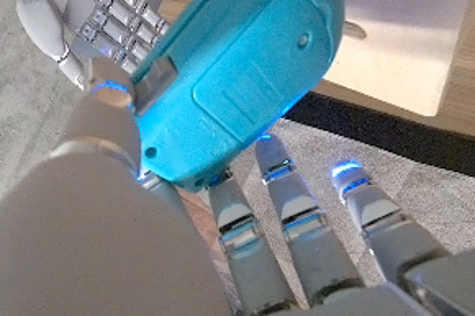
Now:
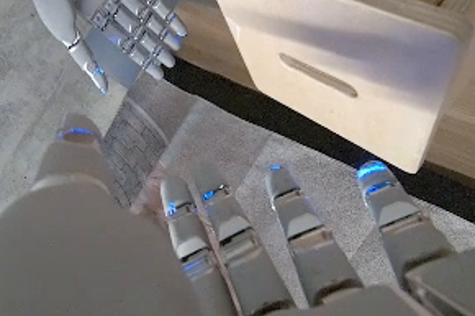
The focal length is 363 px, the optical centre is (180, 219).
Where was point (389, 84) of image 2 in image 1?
[399, 11]
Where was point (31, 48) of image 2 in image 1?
[26, 60]
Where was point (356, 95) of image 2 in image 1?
[364, 36]
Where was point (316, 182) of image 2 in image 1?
[326, 160]
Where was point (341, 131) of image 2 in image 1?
[349, 85]
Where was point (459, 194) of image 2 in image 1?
out of view
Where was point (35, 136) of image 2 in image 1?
[36, 149]
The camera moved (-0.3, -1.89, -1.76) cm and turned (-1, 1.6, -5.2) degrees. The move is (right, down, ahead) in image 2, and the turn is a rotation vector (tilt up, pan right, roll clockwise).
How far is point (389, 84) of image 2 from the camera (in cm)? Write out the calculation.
In image 1: (399, 11)
Lens distortion: small, but non-square pixels can throw off triangulation
Estimated depth ≈ 19.2 cm
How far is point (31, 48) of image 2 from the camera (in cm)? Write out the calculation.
In image 1: (26, 60)
Lens distortion: small, but non-square pixels can throw off triangulation
Estimated depth ≈ 83.8 cm
